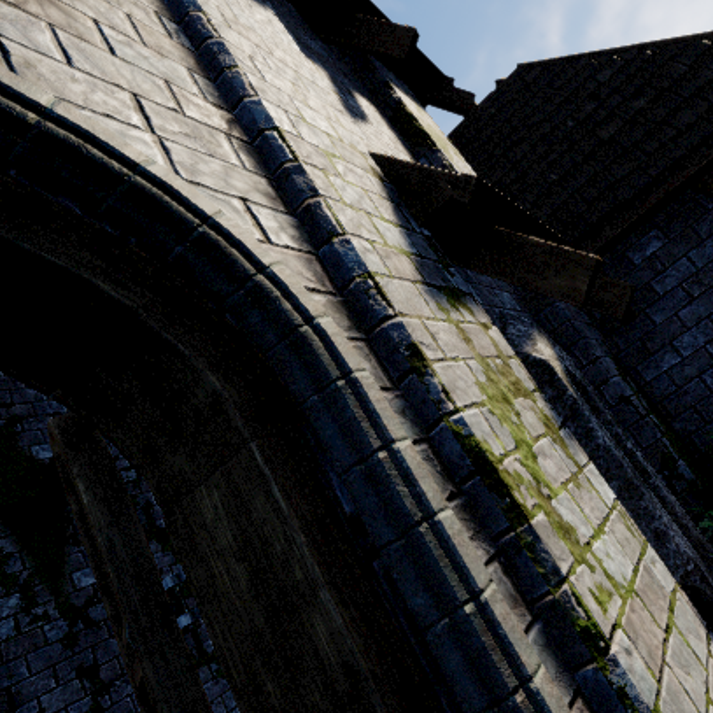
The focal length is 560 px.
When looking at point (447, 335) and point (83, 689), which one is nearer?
point (447, 335)

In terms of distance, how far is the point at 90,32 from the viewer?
181 centimetres

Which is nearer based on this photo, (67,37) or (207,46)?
(67,37)

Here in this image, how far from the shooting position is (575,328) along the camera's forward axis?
14.1 ft

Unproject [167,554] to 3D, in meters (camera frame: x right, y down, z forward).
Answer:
(-2.14, 2.26, 7.21)

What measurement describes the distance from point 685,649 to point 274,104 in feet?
8.35

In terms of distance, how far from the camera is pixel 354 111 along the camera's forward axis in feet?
14.2

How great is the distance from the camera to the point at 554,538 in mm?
1678

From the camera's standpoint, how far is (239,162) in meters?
2.00

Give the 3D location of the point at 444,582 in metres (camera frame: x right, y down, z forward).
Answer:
(0.20, 0.47, 1.23)

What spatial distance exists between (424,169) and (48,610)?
6.00m

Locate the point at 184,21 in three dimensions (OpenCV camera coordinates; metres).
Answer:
(-0.73, -1.45, 2.40)

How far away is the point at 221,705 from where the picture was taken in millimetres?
6628

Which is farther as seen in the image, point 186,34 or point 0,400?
point 0,400

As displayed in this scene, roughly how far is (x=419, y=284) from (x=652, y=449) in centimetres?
279

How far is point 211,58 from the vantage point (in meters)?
2.31

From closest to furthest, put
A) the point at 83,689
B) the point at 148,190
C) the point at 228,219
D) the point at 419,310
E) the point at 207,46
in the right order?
the point at 148,190, the point at 228,219, the point at 419,310, the point at 207,46, the point at 83,689

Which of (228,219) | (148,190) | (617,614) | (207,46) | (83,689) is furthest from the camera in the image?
(83,689)

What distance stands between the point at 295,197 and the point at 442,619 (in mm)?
1467

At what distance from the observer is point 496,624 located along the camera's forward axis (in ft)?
3.93

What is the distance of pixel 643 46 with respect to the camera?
5.31 meters

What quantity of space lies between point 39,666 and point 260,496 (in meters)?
6.00

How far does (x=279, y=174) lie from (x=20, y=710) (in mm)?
5866
